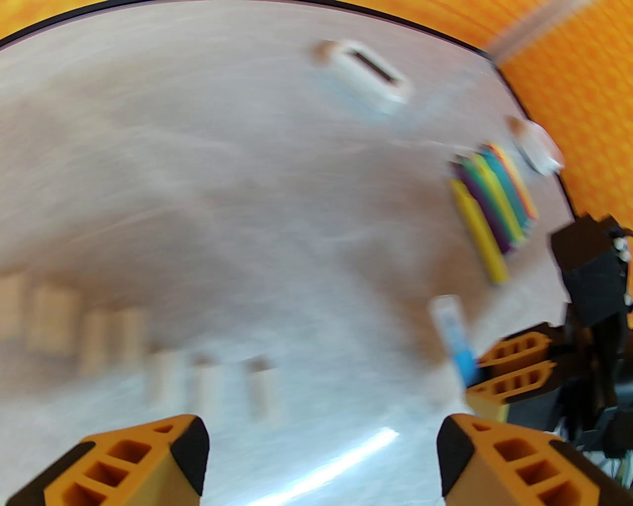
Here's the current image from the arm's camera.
1. Forward gap along the approach axis between gripper tips and the wooden block at 93,343? In mm, please. A rough figure will do. Return JSON.
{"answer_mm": 60}
2. Work out how far left or right the wooden block at 93,343 is from the claw. In mm, please. A rough figure will do. Return JSON. Use signs: + is right.
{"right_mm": -120}
